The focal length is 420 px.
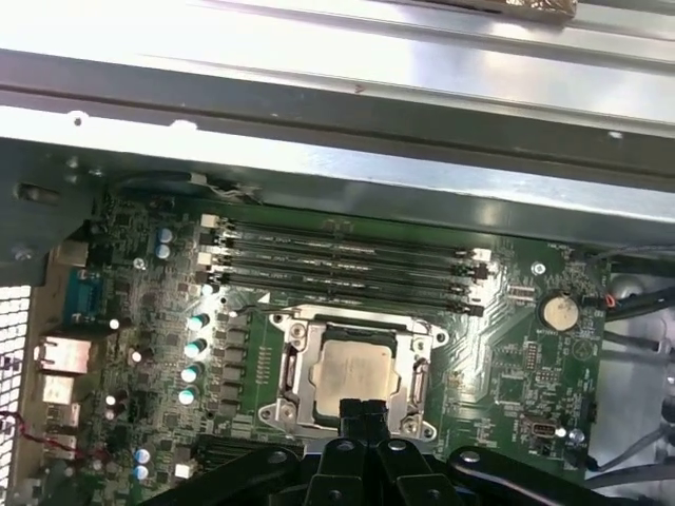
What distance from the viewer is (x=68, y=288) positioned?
0.225 meters

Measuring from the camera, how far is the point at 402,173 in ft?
0.300

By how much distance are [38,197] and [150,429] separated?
0.146 m

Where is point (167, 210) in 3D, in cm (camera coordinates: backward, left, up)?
(-23.8, 9.6, 2.7)

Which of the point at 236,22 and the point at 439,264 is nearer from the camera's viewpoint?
the point at 439,264

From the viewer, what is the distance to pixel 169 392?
238mm

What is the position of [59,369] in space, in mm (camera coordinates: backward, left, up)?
(-208, 138, -56)

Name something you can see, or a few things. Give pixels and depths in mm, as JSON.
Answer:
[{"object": "green circuit board", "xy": [137, 264], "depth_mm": 235}, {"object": "cpu cover", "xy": [364, 322], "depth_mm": 237}]

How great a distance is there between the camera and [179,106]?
9.0 centimetres

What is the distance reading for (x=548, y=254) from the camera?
9.54 inches

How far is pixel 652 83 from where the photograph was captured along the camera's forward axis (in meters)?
0.267

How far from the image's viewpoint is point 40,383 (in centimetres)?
20.8

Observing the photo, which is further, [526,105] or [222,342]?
[526,105]

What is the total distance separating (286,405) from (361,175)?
0.177 meters

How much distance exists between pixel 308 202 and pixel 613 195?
0.492 ft

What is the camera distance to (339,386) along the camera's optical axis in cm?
23.2

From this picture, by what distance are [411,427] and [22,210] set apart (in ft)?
0.695
